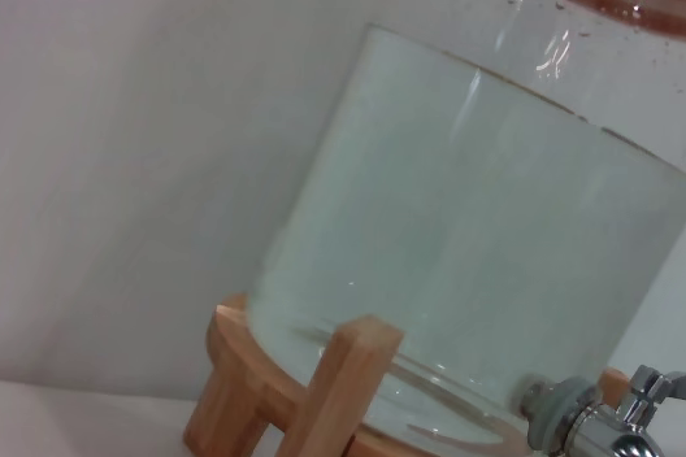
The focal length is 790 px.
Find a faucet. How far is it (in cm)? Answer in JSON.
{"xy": [608, 440], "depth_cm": 27.5}
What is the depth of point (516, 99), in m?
0.26
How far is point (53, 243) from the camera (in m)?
0.38
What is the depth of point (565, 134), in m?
0.26
